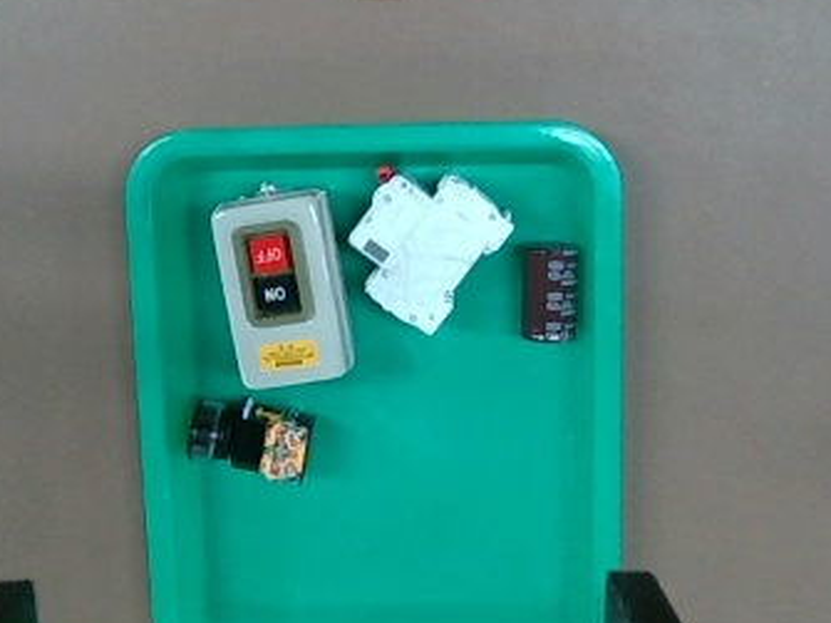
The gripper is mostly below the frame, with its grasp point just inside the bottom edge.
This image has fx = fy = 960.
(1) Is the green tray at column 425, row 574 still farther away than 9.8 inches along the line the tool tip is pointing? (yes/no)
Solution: Yes
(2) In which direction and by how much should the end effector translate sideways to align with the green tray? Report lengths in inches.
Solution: 1.3 to the right
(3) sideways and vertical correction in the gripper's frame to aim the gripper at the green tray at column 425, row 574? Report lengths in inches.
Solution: 1.3 to the right; 6.8 down
